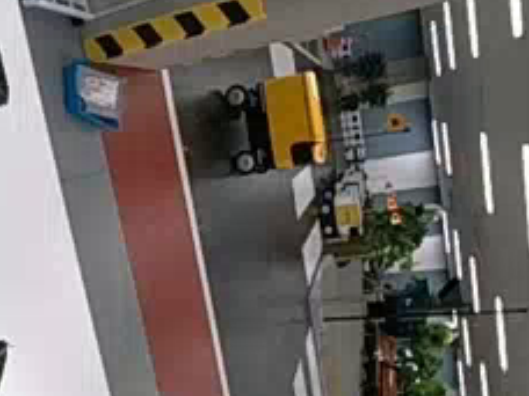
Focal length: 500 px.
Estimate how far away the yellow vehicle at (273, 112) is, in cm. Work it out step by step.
True span ≈ 67.8 cm
Edge pixels: (269, 83), (282, 167)
Span in the image = √((282 - 269)² + (167 - 83)²) = 85 px
Distance from the camera = focal length × true span / span in the image = 500 × 67.8 / 85 = 398.8 cm
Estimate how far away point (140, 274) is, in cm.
245.6
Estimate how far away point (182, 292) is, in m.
2.89
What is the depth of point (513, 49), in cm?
565.5
